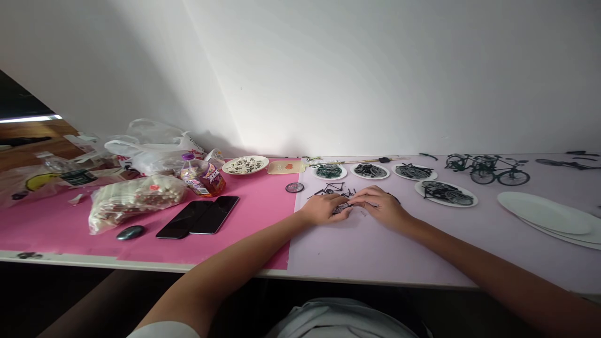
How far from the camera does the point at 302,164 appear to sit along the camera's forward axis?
700 millimetres

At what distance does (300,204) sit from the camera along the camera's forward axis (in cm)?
46.8

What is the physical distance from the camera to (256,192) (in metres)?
0.533

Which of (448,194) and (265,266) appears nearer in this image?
(265,266)

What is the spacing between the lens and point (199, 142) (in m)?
0.787

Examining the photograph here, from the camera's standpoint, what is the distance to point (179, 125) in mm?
725

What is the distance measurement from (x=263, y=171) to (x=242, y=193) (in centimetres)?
17.6

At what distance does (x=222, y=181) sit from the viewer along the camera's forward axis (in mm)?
546

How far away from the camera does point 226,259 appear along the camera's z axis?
25.7cm

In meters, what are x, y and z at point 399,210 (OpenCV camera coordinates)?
(0.217, 0.118, 0.323)

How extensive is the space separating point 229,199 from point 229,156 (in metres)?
0.371

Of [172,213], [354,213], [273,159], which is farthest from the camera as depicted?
[273,159]

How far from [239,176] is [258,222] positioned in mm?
319

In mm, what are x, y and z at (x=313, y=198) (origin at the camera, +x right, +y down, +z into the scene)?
(37, 99, 387)

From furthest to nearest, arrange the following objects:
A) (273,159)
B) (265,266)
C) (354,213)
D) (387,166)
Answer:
(273,159) > (387,166) > (354,213) > (265,266)

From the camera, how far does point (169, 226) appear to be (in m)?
0.527

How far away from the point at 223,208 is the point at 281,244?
0.368 meters

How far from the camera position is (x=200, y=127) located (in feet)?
2.398

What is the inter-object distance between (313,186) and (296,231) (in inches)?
9.24

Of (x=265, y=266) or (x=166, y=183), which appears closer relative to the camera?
(x=265, y=266)

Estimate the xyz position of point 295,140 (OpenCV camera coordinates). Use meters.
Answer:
(-0.022, -0.192, 0.737)

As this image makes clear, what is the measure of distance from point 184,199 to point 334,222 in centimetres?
51.3
